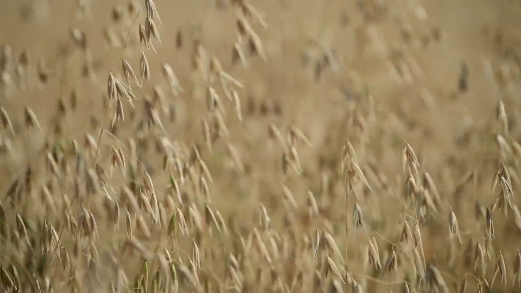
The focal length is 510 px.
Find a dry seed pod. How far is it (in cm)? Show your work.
Pixel: (454, 226)
Endpoints: (450, 207), (459, 243)
Span in pixels = √((459 − 450)² + (243 − 207)²) = 37 px
Real span ≈ 2.4 cm
Depth = focal length × real span / span in pixels = 510 × 2.4 / 37 = 33.1 cm
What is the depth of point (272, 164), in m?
0.33
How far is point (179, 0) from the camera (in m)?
0.33
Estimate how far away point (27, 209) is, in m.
0.33
